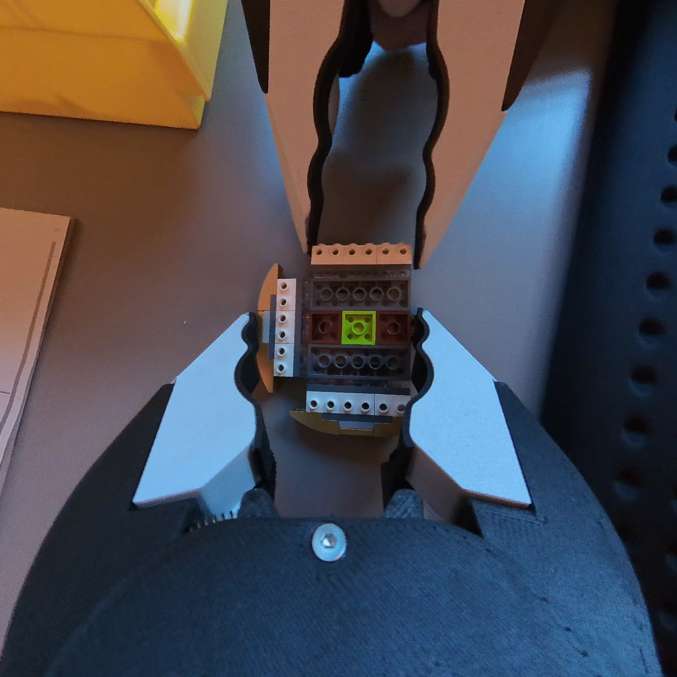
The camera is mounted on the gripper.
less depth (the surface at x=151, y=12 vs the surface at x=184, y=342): surface at x=151, y=12
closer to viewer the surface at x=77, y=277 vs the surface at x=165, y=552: surface at x=165, y=552
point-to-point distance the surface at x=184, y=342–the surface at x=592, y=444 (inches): 8
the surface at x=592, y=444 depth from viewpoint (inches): 5
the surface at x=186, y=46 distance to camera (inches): 5
